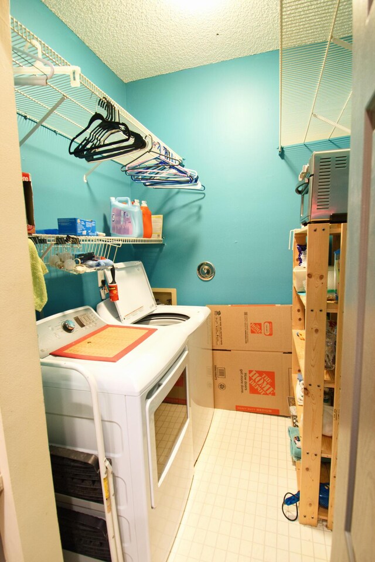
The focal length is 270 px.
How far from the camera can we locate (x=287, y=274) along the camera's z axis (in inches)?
92.0

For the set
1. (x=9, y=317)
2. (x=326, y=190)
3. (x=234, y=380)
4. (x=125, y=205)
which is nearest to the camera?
(x=9, y=317)

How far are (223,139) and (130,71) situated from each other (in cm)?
101

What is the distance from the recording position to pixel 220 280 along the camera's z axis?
250cm

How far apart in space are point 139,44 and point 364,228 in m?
2.39

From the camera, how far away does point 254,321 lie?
234 centimetres

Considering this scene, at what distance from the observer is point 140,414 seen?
101 cm

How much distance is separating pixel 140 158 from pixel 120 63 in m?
0.91

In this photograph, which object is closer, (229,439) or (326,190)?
(326,190)

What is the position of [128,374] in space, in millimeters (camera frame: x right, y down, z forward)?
(-231, 366, 1048)

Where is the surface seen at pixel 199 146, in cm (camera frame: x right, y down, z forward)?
(11, -122, 243)

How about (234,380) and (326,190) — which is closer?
(326,190)

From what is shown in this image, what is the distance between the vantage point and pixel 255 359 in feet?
7.68

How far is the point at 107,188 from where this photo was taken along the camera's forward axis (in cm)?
229

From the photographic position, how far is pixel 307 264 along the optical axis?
51.3 inches

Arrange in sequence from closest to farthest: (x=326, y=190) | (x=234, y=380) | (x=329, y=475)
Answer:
(x=326, y=190) < (x=329, y=475) < (x=234, y=380)

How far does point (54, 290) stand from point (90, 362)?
0.73 m

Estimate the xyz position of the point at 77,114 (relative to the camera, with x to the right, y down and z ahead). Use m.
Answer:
(-0.64, -0.98, 1.57)

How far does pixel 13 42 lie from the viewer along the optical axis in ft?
3.37

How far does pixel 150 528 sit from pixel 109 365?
68 cm

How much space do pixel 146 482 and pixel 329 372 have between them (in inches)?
41.6

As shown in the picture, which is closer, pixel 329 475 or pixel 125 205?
pixel 329 475

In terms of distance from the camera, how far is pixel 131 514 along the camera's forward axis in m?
1.07
